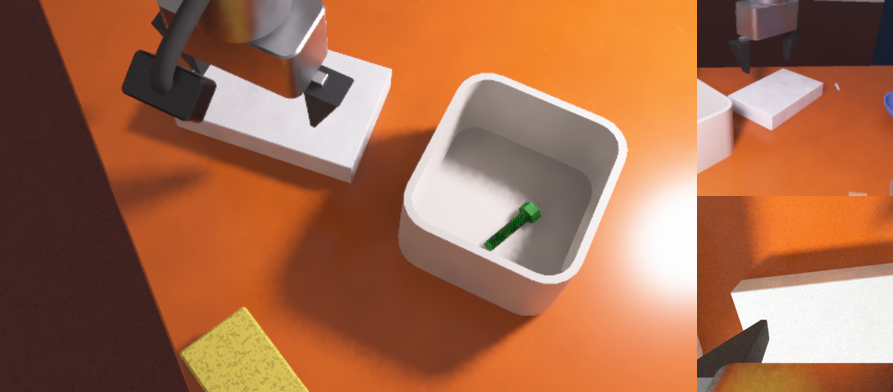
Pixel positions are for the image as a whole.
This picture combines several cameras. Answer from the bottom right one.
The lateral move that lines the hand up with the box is 0.3 cm to the right.
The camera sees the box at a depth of 20.7 cm.
